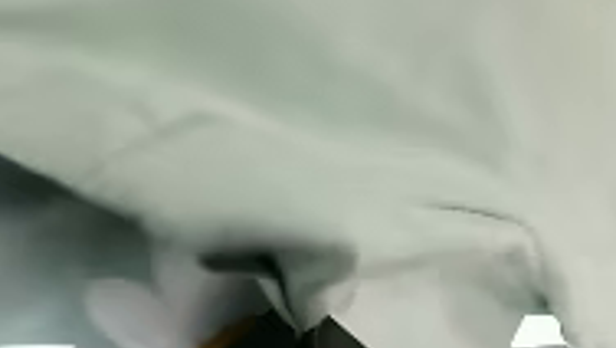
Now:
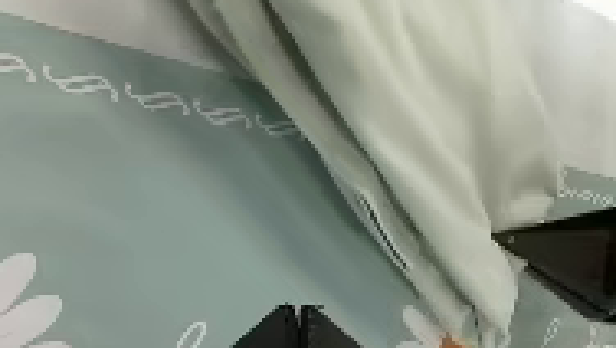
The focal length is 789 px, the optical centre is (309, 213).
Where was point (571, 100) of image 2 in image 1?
out of view
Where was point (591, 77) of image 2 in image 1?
out of view
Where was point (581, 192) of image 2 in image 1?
out of view
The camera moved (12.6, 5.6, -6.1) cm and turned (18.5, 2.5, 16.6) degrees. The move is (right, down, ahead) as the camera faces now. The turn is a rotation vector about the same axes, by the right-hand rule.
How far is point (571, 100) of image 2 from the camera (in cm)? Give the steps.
In image 1: out of view, so can't triangulate
Depth ≈ 57.8 cm
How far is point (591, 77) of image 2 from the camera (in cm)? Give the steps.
In image 1: out of view, so can't triangulate
Depth ≈ 60.1 cm
